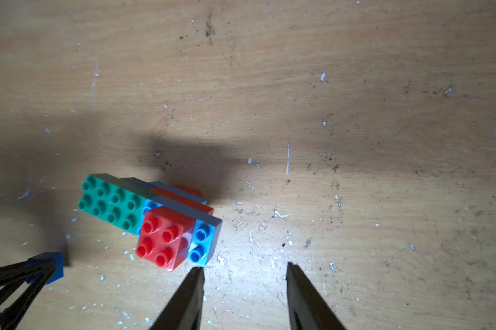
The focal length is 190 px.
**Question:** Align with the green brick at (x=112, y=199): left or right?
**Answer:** My answer: left.

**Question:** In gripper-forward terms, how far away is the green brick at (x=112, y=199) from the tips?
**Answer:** 6.6 centimetres more.

